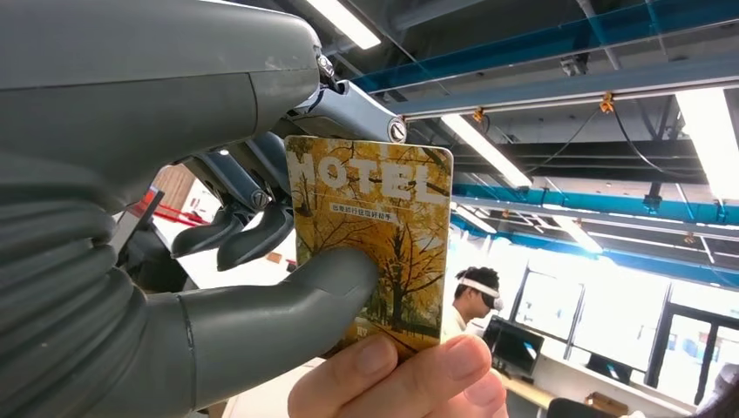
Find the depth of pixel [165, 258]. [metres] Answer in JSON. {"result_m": 0.962}
